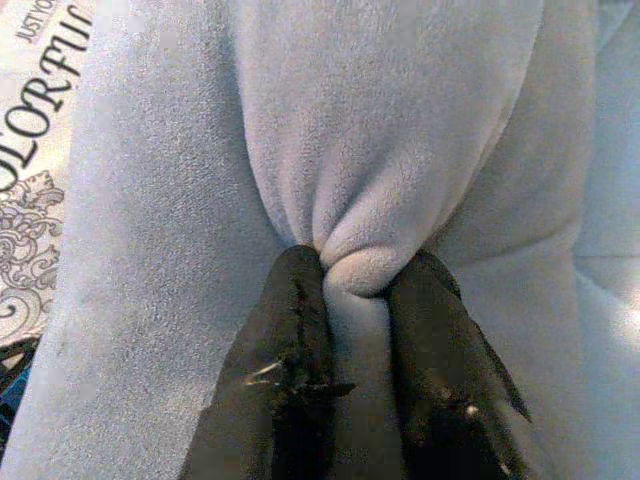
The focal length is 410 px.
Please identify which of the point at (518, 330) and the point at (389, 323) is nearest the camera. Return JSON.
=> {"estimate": "point at (389, 323)"}
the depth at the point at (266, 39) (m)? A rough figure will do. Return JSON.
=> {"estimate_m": 0.08}
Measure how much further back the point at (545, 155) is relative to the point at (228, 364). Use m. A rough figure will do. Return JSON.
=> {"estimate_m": 0.03}
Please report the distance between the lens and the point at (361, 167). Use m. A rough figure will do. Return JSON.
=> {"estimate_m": 0.08}
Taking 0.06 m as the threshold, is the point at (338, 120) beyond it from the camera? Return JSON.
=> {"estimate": true}
